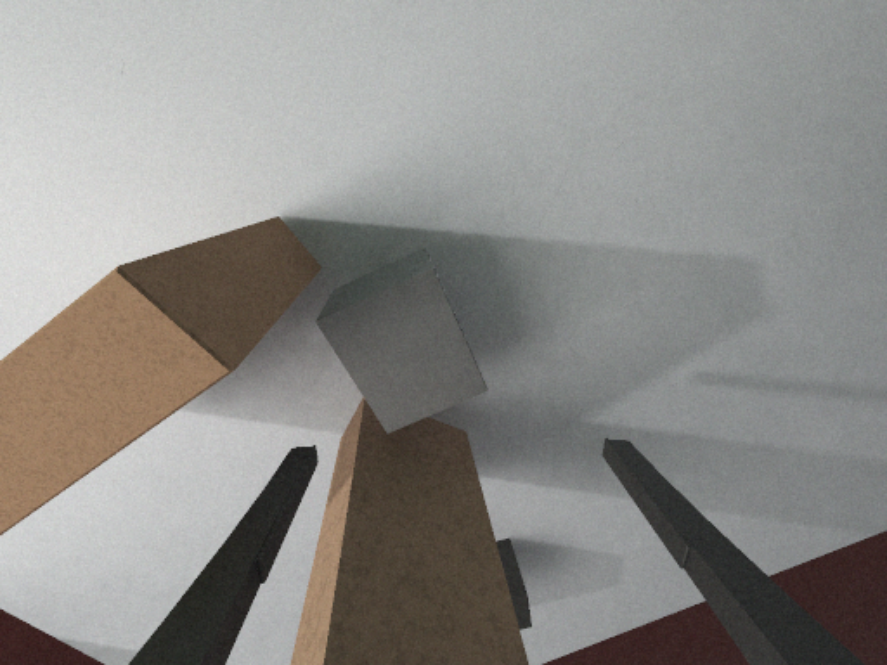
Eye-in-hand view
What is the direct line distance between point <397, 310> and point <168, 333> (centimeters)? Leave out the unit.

9

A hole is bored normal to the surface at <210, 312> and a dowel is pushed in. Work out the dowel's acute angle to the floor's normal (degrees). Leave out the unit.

90

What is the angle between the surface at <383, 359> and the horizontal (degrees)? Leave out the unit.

0

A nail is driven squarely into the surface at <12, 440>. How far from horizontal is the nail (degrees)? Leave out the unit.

90

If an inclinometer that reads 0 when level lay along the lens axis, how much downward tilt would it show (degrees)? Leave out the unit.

66

